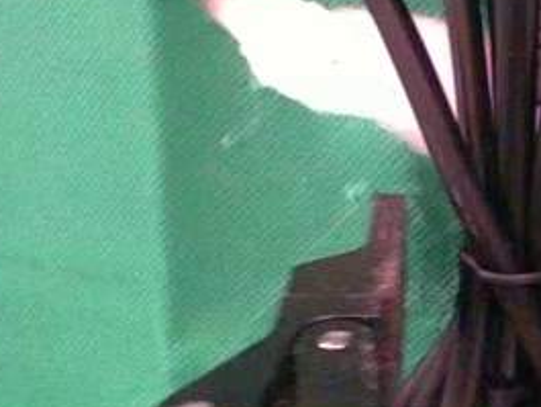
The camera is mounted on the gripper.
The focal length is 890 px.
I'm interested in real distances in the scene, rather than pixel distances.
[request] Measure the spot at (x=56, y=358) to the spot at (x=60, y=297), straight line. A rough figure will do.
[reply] 17 mm.
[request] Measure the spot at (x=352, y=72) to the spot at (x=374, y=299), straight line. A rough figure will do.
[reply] 66 mm.
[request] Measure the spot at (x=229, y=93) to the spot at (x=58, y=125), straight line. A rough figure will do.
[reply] 44 mm.
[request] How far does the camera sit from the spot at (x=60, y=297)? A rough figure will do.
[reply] 228 mm.
